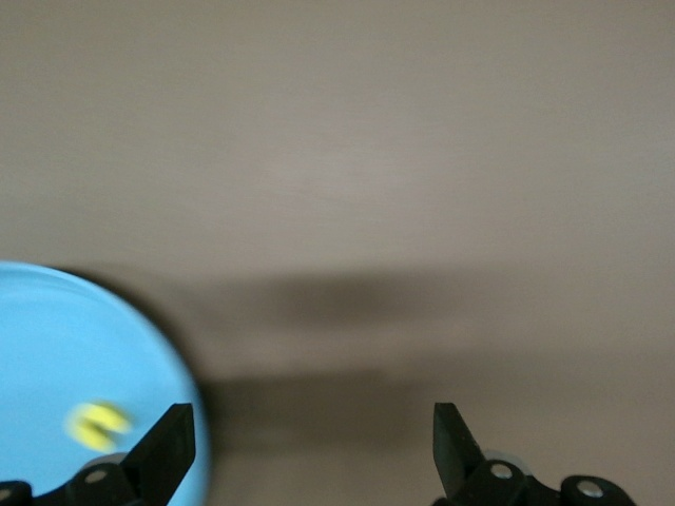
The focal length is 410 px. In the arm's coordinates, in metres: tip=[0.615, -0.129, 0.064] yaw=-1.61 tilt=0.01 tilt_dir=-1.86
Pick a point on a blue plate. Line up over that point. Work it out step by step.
Blue plate: pixel (76, 347)
Where the gripper would land: (322, 353)
Offset right in the image: about -0.138 m
Offset up in the image: about 0.008 m
Image right, in the arm's axes = (cos(yaw), sin(yaw)) = (cos(-1.61), sin(-1.61)) = (-0.039, -0.999)
Image up, in the arm's axes = (-sin(yaw), cos(yaw)) = (0.999, -0.039)
Move = offset right * image right + offset up * image up = -0.138 * (-0.039, -0.999) + 0.008 * (0.999, -0.039) = (0.013, 0.138) m
Goal = tip + move = (0.615, -0.129) + (0.013, 0.138) = (0.628, 0.009) m
Distance to move = sqrt(0.013^2 + 0.138^2) = 0.139 m
Lined up already (within 0.02 m)? 0.139 >= 0.02, so no
